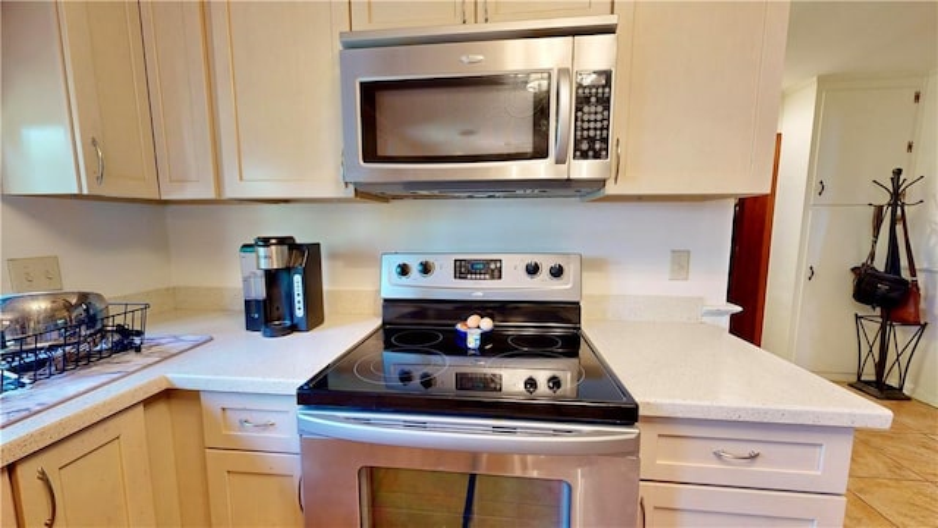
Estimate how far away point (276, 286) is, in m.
1.340
